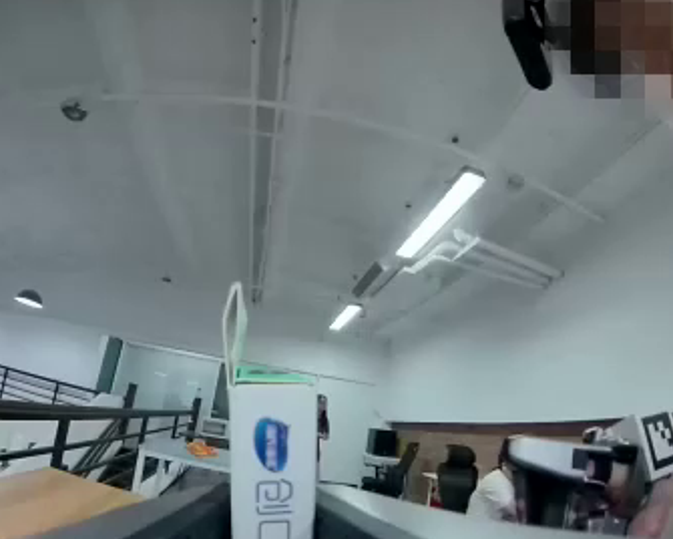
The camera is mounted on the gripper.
Which one is more distant from the lens: pixel 43,379 or pixel 51,180?
Answer: pixel 43,379
Straight-line distance, pixel 442,401 to pixel 396,272?
Answer: 2.24 metres
Estimate the distance between the camera and pixel 374,169.
Answer: 2.98 metres
What's the spatial distance between pixel 51,180 and pixel 161,302?
Answer: 3.30 metres
I want the one farther from the camera, pixel 442,401 or pixel 396,272.
Answer: pixel 442,401
Estimate the distance between the camera and pixel 161,302.
Answer: 5.48 metres
Is pixel 422,210 more than 1 metre from where the picture was taken? Yes or no?
Answer: yes
